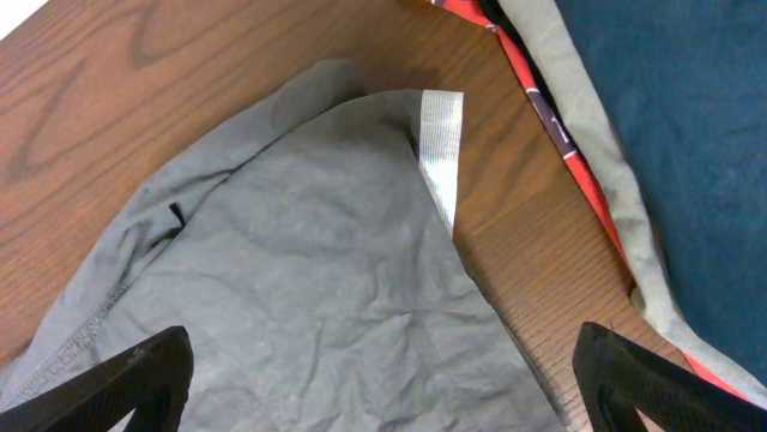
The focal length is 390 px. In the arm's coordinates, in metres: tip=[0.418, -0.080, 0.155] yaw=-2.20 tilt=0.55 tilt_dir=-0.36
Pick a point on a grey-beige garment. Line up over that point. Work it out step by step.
Grey-beige garment: pixel (302, 268)
Spot straight below the gripper: (418, 293)
Error right in the image ≈ -0.076 m
Error up in the image ≈ 0.015 m
Image right, in the arm's axes = (cos(yaw), sin(yaw)) = (cos(-2.20), sin(-2.20)) = (-0.589, -0.808)
Image up, in the arm's axes = (-sin(yaw), cos(yaw)) = (0.808, -0.589)
Move = error right × image right + error up × image up = -0.076 × (-0.589, -0.808) + 0.015 × (0.808, -0.589) = (0.057, 0.053) m
Target = tip + move = (0.418, -0.080) + (0.057, 0.053) = (0.475, -0.027) m
Distance to move = √(0.057² + 0.053²) = 0.078 m
Already lined up (within 0.02 m)? 0.078 ≥ 0.02, so no
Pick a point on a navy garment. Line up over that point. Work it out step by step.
Navy garment: pixel (672, 53)
Spot straight below the gripper: (418, 293)
Error right in the image ≈ 0.128 m
Error up in the image ≈ 0.124 m
Image right, in the arm's axes = (cos(yaw), sin(yaw)) = (cos(-2.20), sin(-2.20)) = (-0.589, -0.808)
Image up, in the arm's axes = (-sin(yaw), cos(yaw)) = (0.808, -0.589)
Move = error right × image right + error up × image up = 0.128 × (-0.589, -0.808) + 0.124 × (0.808, -0.589) = (0.025, -0.176) m
Target = tip + move = (0.418, -0.080) + (0.025, -0.176) = (0.443, -0.256) m
Distance to move = √(0.025² + (-0.176)²) = 0.178 m
Already lined up (within 0.02 m)? 0.178 ≥ 0.02, so no
